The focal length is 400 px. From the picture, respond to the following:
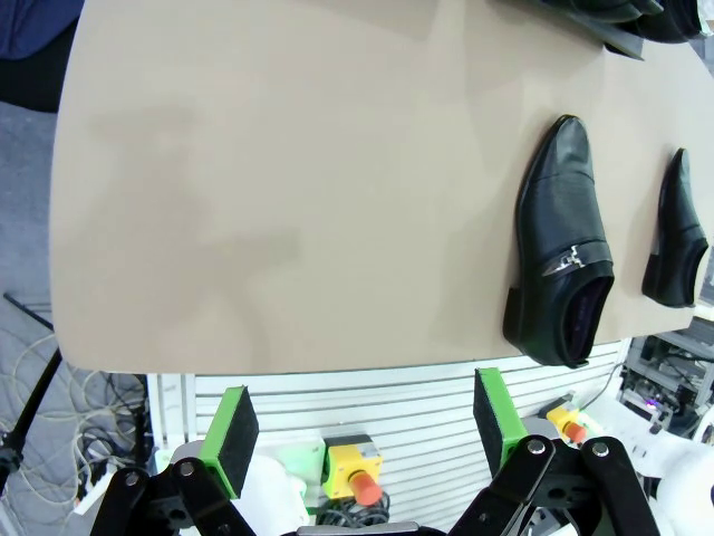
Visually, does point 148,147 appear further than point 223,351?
No

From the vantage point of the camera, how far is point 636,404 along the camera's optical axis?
2174 millimetres

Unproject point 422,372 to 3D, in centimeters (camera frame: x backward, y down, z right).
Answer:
(-60.3, 14.9, 9.6)

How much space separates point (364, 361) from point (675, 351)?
110.64 inches

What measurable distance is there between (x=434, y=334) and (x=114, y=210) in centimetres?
31.7

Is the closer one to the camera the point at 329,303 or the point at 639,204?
the point at 329,303

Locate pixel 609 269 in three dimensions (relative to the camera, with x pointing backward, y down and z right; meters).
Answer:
(-0.355, -0.006, 0.253)

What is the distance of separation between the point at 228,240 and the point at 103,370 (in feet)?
0.512

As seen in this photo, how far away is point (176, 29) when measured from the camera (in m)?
0.234

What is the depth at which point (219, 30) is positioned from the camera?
0.247m

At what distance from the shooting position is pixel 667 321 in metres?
0.680

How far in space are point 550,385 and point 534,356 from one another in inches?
17.11

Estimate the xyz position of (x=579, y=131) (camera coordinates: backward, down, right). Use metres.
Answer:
(-0.378, -0.158, 0.241)

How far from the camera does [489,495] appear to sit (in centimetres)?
8.0

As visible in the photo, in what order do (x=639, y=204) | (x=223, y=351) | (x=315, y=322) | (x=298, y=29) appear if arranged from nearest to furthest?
(x=298, y=29) → (x=223, y=351) → (x=315, y=322) → (x=639, y=204)

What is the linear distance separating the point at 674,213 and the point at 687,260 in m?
0.081

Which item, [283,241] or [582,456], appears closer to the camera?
[582,456]

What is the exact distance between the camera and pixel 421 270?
1.236ft

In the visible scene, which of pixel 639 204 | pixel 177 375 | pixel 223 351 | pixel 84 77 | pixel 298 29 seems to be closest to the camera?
pixel 84 77

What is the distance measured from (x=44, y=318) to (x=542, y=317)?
4.478 ft

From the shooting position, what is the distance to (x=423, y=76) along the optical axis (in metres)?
0.321

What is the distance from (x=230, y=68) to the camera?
0.852 ft

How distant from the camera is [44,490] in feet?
3.573
